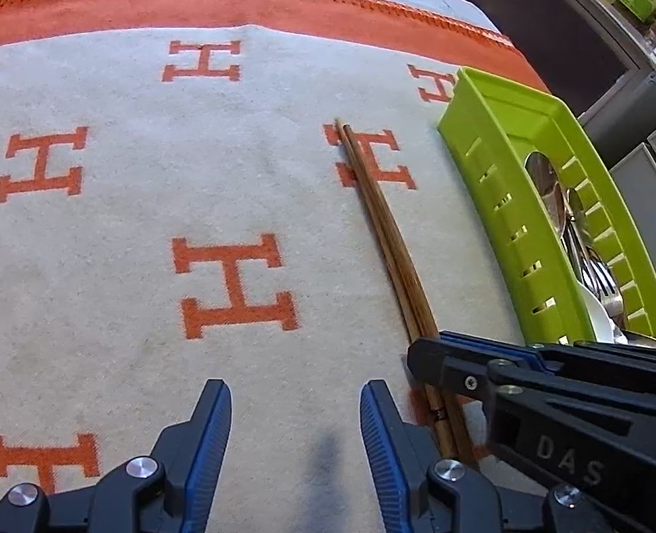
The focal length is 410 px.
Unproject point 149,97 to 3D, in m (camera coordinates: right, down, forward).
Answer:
(-0.095, -0.094, 0.193)

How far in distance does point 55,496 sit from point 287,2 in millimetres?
342

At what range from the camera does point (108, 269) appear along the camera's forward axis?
0.486 ft

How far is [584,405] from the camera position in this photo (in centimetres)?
8.4

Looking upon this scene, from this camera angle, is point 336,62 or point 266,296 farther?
point 336,62

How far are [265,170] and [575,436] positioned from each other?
0.171 metres

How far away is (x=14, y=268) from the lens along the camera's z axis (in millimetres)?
133

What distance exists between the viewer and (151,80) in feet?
0.654

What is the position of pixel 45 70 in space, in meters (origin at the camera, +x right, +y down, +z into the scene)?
(-0.166, -0.123, 0.181)

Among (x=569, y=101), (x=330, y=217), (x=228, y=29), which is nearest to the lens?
(x=330, y=217)

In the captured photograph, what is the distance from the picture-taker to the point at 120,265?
151 mm

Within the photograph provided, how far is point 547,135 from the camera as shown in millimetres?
282

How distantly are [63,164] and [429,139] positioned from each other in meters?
0.212

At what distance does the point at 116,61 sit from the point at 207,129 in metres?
0.084

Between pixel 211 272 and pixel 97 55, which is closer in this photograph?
pixel 211 272

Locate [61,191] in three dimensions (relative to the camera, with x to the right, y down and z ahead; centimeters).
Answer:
(-12.0, -3.6, 15.5)

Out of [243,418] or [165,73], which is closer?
[243,418]

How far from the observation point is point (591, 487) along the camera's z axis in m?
0.065

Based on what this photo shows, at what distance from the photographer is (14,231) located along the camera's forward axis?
0.139 m

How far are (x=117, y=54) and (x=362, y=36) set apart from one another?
183 millimetres

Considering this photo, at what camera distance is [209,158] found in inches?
7.38

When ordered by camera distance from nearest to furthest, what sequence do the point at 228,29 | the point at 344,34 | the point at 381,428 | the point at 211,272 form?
the point at 381,428
the point at 211,272
the point at 228,29
the point at 344,34

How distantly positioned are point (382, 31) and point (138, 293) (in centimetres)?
28.7
